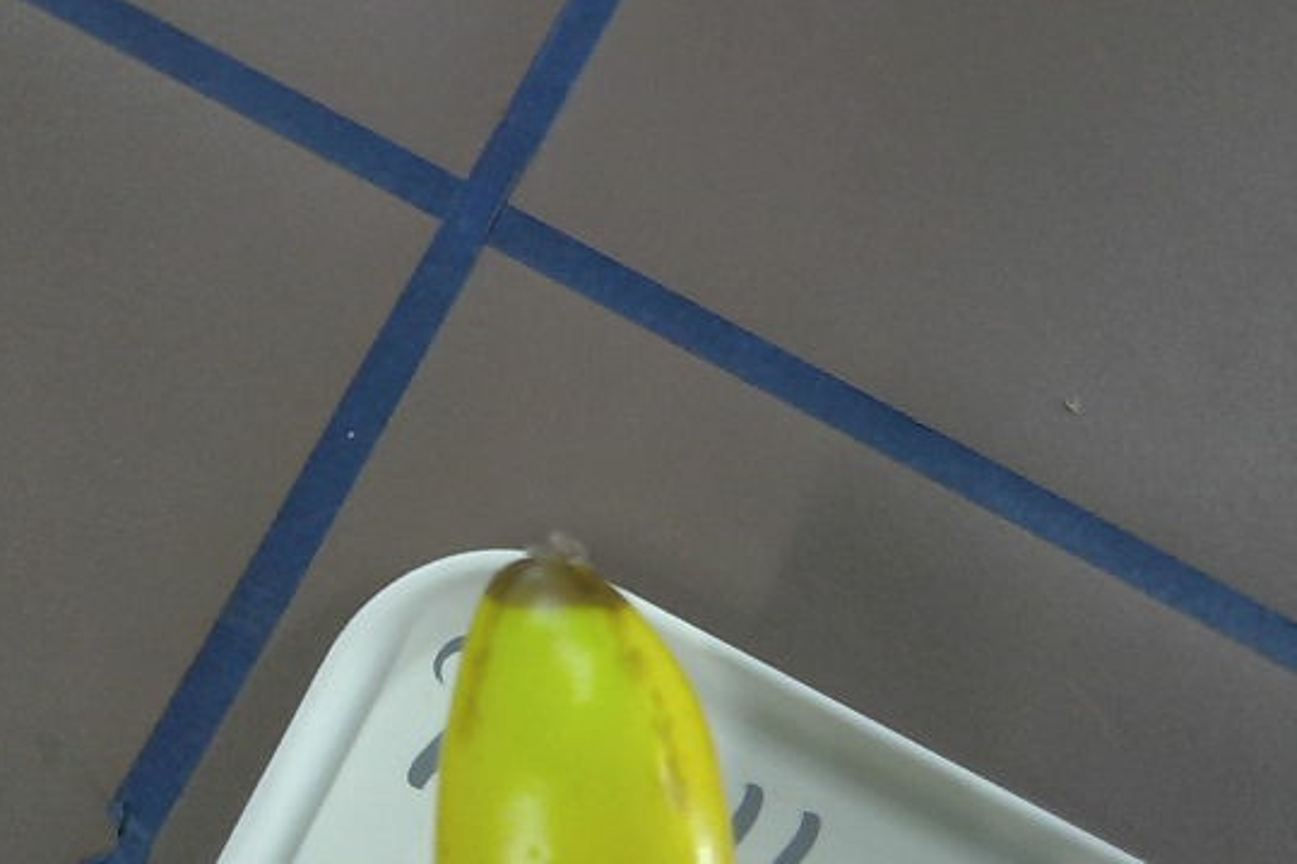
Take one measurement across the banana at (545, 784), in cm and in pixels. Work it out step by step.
True span ≈ 3.5 cm
Edges: (441, 784), (720, 784)
Span in pixels = 720 - 441 = 279 px
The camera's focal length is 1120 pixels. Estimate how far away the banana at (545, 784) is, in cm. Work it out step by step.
Distance = focal length * true span / span in pixels = 1120 * 3.5 / 279 = 14.1 cm
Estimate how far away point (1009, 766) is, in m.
0.22
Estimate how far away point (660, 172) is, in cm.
23.2
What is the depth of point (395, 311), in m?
0.22
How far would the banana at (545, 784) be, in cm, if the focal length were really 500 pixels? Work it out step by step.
Distance = focal length * true span / span in pixels = 500 * 3.5 / 279 = 6.3 cm
